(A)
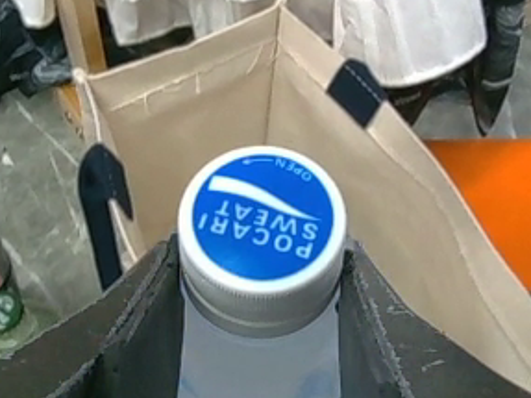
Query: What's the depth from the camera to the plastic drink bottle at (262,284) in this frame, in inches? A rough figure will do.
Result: ~5 inches
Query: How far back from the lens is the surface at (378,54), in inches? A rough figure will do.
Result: ~19 inches
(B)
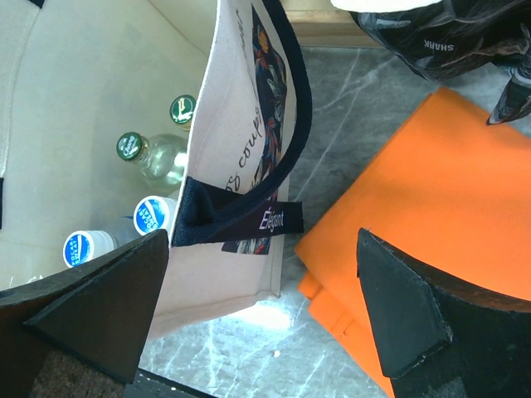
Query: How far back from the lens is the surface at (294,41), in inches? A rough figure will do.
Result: ~11 inches
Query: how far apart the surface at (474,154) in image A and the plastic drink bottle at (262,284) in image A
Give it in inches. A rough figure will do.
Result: ~24 inches
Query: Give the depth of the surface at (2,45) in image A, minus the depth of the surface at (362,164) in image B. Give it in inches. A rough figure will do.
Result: 11 inches
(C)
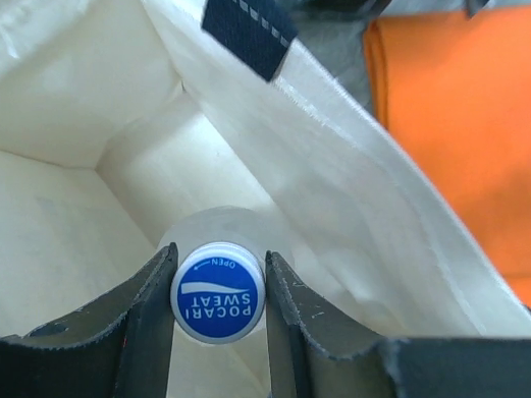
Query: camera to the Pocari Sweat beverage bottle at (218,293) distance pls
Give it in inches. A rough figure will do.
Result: ~5 inches
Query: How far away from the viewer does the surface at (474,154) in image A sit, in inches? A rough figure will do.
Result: ~27 inches
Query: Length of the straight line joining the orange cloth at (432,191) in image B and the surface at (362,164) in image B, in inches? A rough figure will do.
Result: ~4 inches
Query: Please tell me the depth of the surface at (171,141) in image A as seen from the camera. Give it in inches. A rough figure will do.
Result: ~20 inches
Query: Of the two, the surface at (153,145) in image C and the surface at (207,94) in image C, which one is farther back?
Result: the surface at (153,145) in image C
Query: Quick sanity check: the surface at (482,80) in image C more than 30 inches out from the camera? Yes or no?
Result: no
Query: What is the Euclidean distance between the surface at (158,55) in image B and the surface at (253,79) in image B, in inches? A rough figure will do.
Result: ~9 inches
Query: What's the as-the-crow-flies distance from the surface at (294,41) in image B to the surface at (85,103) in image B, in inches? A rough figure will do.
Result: ~8 inches
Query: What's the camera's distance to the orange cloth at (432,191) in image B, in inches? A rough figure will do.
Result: ~13 inches
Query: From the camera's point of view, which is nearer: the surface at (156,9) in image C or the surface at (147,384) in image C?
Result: the surface at (147,384) in image C
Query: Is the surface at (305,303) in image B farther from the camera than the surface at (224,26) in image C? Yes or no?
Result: yes
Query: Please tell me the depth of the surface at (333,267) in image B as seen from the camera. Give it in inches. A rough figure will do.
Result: ~14 inches
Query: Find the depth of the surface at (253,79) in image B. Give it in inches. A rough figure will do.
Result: ~9 inches
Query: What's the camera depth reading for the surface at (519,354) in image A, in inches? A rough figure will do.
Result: ~15 inches
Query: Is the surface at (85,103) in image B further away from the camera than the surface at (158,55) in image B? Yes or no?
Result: no
